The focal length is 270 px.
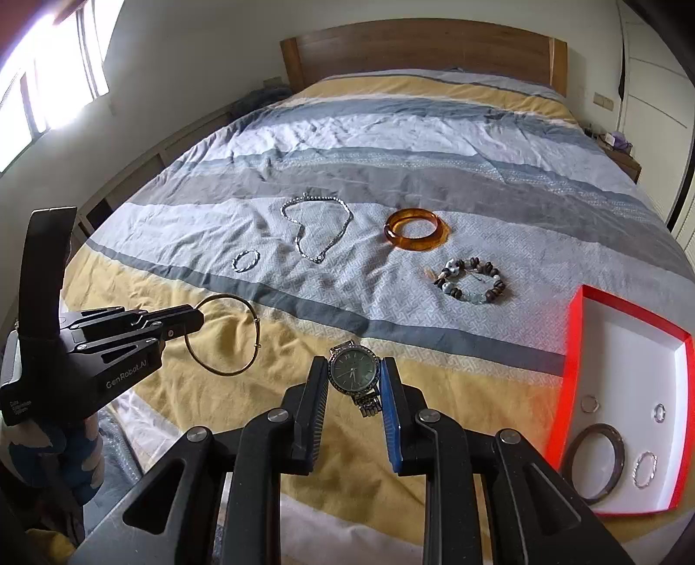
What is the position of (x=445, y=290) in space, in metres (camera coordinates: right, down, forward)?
(0.092, -0.005, 0.258)

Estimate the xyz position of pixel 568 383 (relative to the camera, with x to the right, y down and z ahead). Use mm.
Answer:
(179, 73, 161)

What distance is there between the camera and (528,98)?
80.1 centimetres

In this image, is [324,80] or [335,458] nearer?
[335,458]

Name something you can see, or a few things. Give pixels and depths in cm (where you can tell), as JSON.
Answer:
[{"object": "dark bangle", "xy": [577, 452]}, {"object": "wristwatch", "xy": [353, 373], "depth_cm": 11.4}]

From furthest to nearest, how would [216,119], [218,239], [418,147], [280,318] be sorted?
[216,119], [418,147], [218,239], [280,318]

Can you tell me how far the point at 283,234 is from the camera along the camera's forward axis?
36.1 cm

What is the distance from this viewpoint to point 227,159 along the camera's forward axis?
684 millimetres

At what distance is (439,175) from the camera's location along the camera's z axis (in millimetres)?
416

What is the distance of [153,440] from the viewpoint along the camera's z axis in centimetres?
18.5

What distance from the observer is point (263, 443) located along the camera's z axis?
0.064m

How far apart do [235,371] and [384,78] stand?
1.435 metres

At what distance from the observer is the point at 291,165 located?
0.534 metres

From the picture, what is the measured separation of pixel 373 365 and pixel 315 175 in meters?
0.446

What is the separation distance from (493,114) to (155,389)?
1.190 m

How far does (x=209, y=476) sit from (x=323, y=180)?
1.551 ft

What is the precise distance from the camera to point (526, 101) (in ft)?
2.631

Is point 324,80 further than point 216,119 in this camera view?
No
